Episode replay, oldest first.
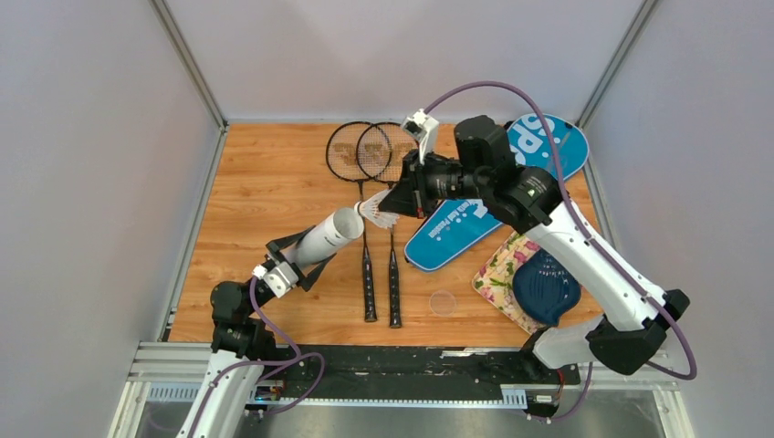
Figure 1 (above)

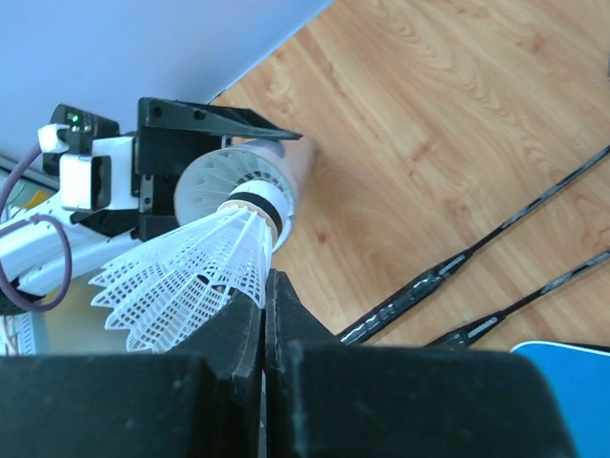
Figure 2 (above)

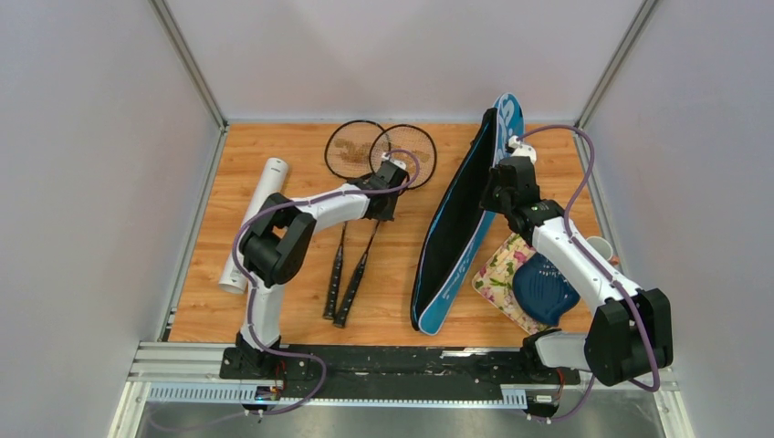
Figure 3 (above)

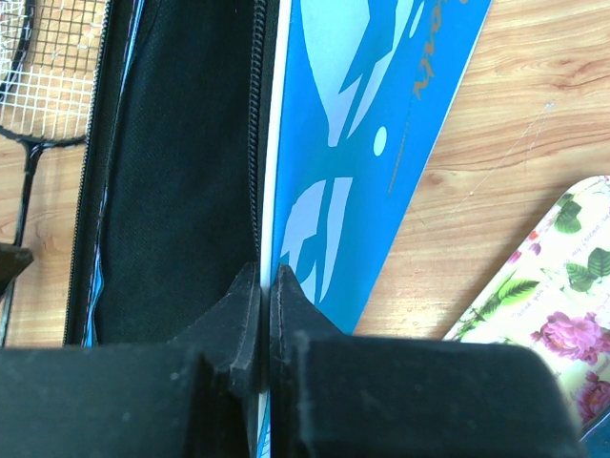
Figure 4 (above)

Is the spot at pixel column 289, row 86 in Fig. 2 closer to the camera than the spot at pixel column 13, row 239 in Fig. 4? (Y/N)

N.

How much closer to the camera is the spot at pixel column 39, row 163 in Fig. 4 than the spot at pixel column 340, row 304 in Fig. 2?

18.5 centimetres.

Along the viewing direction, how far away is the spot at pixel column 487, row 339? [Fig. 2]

44.7 centimetres.

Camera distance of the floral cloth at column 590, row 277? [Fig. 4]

26.6 centimetres.

